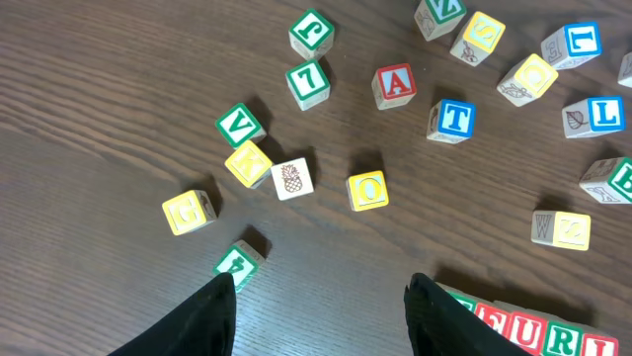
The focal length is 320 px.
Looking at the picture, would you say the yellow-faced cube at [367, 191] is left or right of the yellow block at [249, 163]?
right

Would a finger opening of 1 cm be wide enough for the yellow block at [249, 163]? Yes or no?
no

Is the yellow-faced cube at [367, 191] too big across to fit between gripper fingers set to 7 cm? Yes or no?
no

